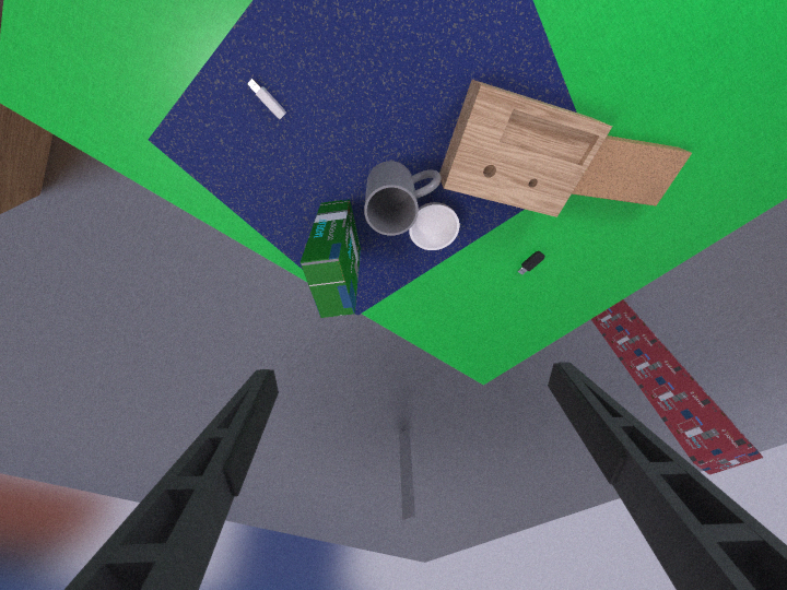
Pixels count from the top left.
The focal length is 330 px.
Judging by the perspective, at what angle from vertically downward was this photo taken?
39 degrees

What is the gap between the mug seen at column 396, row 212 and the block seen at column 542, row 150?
9 mm

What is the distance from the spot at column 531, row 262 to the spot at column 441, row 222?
175 mm

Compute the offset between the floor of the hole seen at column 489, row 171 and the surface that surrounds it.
15 mm

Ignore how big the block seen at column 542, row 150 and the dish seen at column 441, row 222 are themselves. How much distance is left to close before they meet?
30 mm

